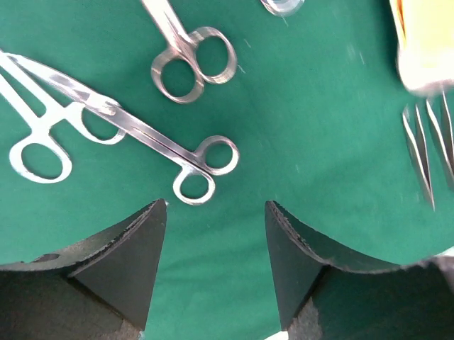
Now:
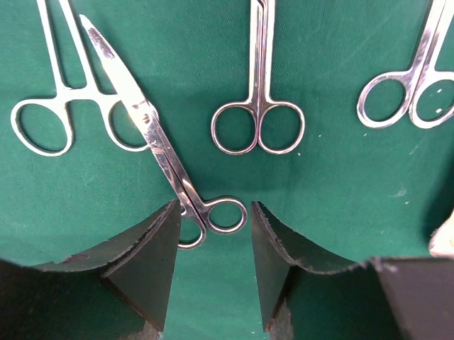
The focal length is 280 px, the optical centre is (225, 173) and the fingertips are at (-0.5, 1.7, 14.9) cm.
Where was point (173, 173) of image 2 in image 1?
[157, 143]
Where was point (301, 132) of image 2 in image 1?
[231, 50]
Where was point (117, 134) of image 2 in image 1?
[97, 135]
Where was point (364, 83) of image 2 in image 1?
out of view
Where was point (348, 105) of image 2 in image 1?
[253, 3]
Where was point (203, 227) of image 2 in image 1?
[207, 175]
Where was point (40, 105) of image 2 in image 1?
[31, 144]
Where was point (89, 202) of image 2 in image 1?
[109, 201]
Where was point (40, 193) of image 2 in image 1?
[70, 213]
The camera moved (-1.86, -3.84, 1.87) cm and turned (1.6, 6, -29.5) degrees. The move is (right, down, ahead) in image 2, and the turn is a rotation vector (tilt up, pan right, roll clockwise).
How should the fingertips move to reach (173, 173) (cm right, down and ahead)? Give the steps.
Same point in image 1: (157, 143)
Lens distortion: small
With the camera's turn undone = (157, 143) rotated by (-1.6, -6, 29.5) degrees = (149, 112)
Shift in y = 112 - 173 = -61 px
Pixels from centre = 112 - 173 = -61 px
Depth = (focal length × move down - pixels from centre × move ahead) / shift = (280 × (-3.84) - (-61) × 1.87) / (-61) = (-1075.2 - (-114.07)) / (-61) = -961.13 / (-61) = 15.8 cm
Right of the camera = (x - centre x) × depth / focal length = (173 - 225) × 15.8 / 280 = -2.9 cm
Down from the camera = (y - centre y) × depth / focal length = (173 - 173) × 15.8 / 280 = 0.0 cm
Offset = (right, down, depth) - fingertips = (-2.9, 0.0, 15.8) - (-0.5, 1.7, 14.9) = (-2.4, -1.7, 0.9) cm
Would the fingertips close on that exact spot? no
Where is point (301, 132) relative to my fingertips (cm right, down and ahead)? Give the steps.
Same point in image 1: (231, 50)
Lens distortion: small
With the camera's turn undone = (231, 50) rotated by (-1.6, -6, 29.5) degrees = (260, 71)
Shift in y = 71 - 132 = -61 px
Pixels from centre = 71 - 173 = -102 px
Depth = (focal length × move down - pixels from centre × move ahead) / shift = (280 × (-3.84) - (-102) × 1.87) / (-61) = (-1075.2 - (-190.74)) / (-61) = -884.46 / (-61) = 14.5 cm
Right of the camera = (x - centre x) × depth / focal length = (301 - 225) × 14.5 / 280 = 3.9 cm
Down from the camera = (y - centre y) × depth / focal length = (132 - 173) × 14.5 / 280 = -2.1 cm
Offset = (right, down, depth) - fingertips = (3.9, -2.1, 14.5) - (-0.5, 1.7, 14.9) = (4.4, -3.8, -0.4) cm
Would the fingertips close on that exact spot? no
